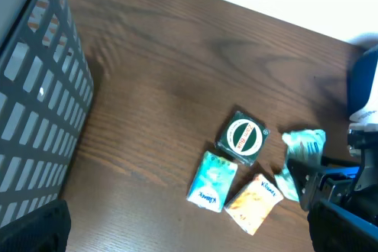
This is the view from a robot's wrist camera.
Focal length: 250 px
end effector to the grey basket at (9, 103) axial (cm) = 7.8
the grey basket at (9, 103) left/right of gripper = left
